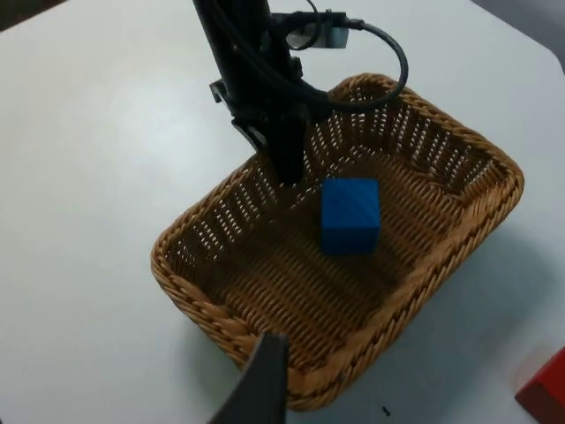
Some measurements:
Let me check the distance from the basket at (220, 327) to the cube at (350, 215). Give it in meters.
My estimate is 0.150 m.

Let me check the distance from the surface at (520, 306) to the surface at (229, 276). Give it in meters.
My estimate is 0.266 m.

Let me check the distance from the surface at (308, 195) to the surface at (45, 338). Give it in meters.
My estimate is 0.279 m.

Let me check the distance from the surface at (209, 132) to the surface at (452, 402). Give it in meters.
My estimate is 0.372 m.

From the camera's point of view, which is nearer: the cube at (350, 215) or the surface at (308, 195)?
The cube at (350, 215) is closer.

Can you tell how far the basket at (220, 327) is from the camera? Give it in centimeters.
40.2 cm or so.

